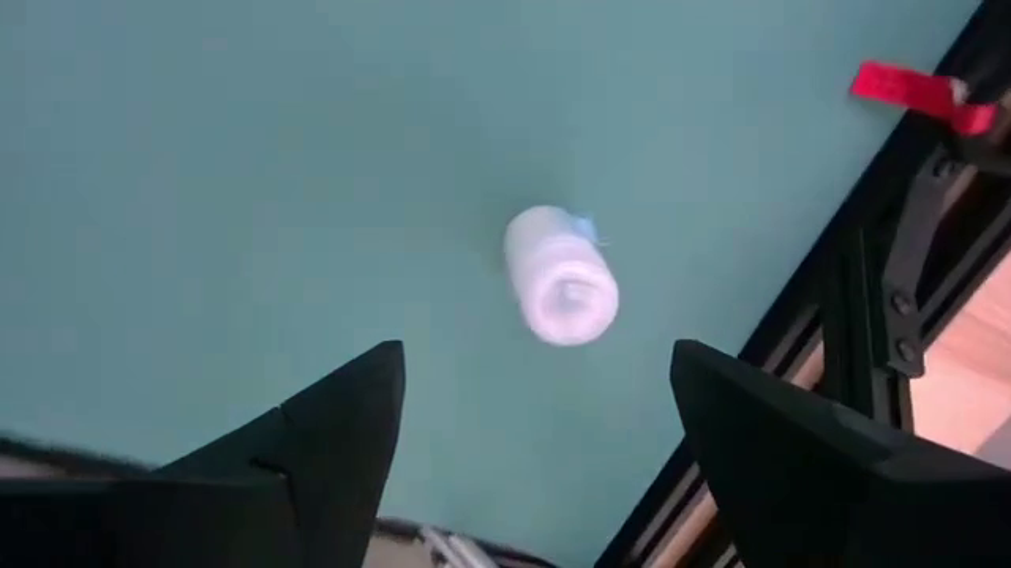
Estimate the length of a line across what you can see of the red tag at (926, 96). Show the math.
Actual size ≈ 1.4 cm
Edge pixels: (920, 113), (934, 75)
Size in the image = sqrt((934 - 920)^2 + (113 - 75)^2) = 40 px
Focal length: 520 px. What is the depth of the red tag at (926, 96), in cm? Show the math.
Depth = focal length * actual size / size in the image = 520 * 1.4 / 40 = 18.2 cm
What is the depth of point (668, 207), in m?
0.215
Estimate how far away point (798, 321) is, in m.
0.221
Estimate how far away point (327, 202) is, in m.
0.210
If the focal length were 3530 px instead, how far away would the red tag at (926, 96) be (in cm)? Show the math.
Depth = focal length * actual size / size in the image = 3530 * 1.4 / 40 = 123.5 cm
